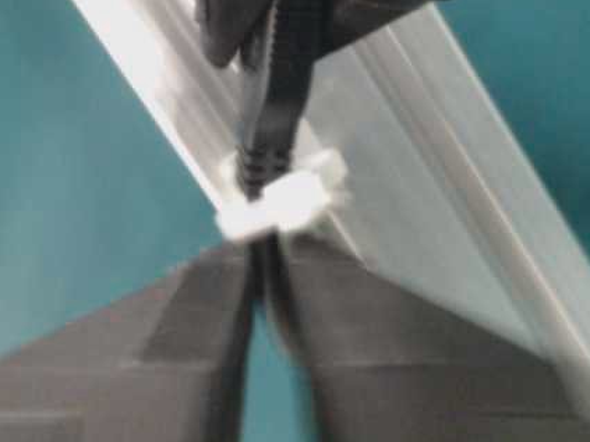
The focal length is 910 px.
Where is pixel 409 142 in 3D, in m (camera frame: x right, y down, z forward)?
(0.025, -0.017, 0.197)

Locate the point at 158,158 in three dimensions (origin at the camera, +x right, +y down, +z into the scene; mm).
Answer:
(-32, -15, 215)

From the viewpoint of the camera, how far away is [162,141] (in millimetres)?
215

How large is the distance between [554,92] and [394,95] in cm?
4.8

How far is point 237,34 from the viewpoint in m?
0.15

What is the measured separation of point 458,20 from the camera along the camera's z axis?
0.21 metres

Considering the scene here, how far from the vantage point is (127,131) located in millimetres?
214

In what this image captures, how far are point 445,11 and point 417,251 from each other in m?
0.06

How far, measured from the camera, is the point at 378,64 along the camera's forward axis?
19.3cm

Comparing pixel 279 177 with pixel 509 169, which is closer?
pixel 279 177

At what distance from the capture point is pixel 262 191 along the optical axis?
0.15 meters

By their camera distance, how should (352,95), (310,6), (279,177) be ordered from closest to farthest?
(310,6) → (279,177) → (352,95)

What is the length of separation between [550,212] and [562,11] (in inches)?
1.98

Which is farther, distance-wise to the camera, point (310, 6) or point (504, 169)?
point (504, 169)

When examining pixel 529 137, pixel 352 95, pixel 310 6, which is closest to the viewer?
pixel 310 6

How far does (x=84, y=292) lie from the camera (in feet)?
0.72

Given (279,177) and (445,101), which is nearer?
(279,177)

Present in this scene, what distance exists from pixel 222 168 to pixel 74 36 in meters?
0.05

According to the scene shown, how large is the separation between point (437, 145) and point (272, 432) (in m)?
0.09

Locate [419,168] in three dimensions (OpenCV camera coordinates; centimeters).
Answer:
(2.7, -1.1, 19.8)

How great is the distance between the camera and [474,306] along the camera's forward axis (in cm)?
20.5

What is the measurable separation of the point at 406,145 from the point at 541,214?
0.110ft

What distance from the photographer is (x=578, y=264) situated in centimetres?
20.3
